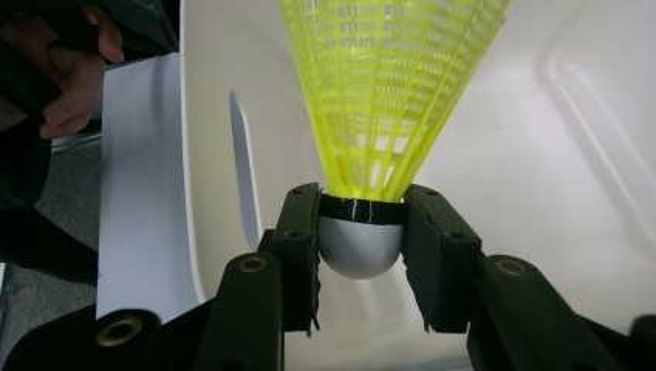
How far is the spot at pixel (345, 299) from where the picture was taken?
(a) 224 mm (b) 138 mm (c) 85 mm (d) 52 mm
(a)
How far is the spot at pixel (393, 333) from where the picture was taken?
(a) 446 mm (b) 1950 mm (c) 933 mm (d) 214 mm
(d)
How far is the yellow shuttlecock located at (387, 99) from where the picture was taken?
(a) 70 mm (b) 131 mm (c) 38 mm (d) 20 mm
(a)
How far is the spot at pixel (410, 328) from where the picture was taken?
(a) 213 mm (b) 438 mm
(a)
